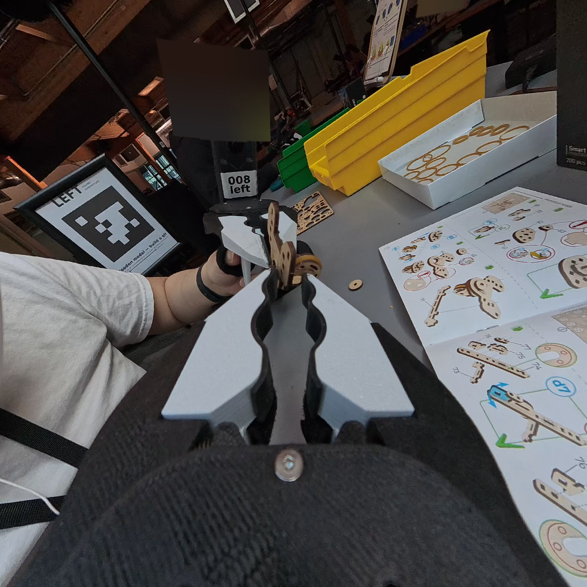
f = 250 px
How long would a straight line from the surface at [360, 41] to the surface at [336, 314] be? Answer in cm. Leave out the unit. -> 645.9
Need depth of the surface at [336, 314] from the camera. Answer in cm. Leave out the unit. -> 9.9
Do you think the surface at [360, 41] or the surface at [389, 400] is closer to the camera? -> surface at [389, 400]
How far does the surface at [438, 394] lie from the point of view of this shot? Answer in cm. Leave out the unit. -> 6.8
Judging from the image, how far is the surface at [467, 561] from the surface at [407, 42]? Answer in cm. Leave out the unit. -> 450.6
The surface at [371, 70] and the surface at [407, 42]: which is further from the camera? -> surface at [407, 42]
